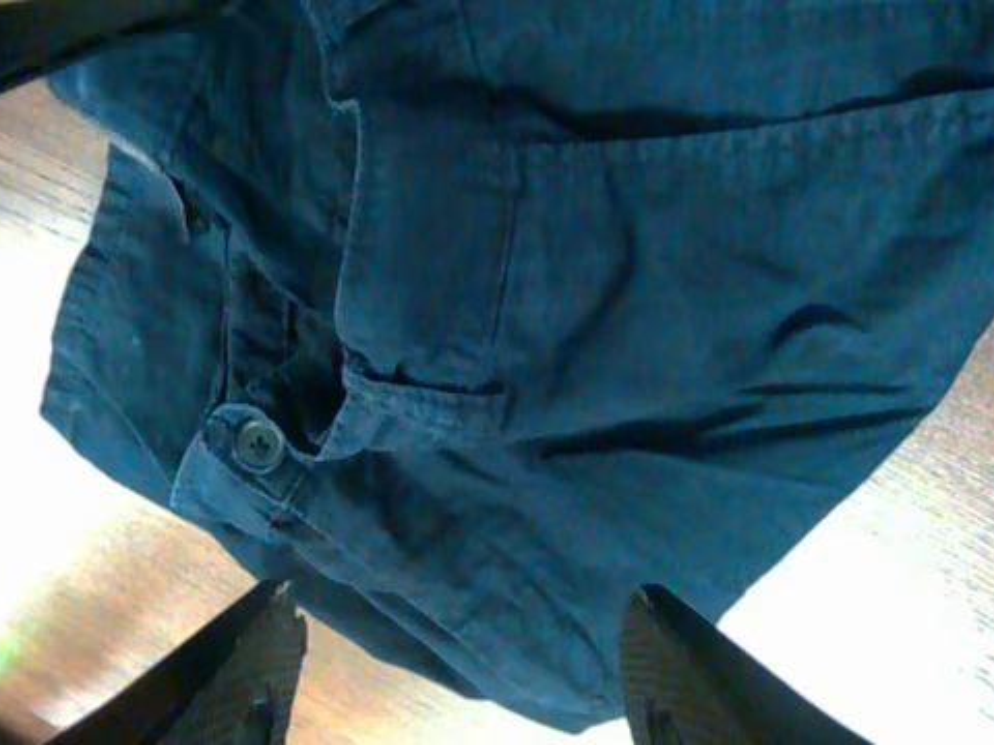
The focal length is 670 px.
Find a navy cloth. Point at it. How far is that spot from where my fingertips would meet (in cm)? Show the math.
Where the fingertips would meet: at (456, 617), depth ≈ 9.5 cm
Navy cloth: at (543, 270), depth ≈ 16.9 cm
Forward = object depth - fingertip depth = 16.9 - 9.5 = 7.4 cm
Right of the fingertips ≈ 2.2 cm
Down from the fingertips ≈ -6.0 cm
Total distance = √(forward² + right² + down²) = √(7.4² + 2.2² + (-6.0)²) = 9.8 cm
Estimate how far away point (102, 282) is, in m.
0.25
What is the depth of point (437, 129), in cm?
16.0
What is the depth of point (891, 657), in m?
0.25
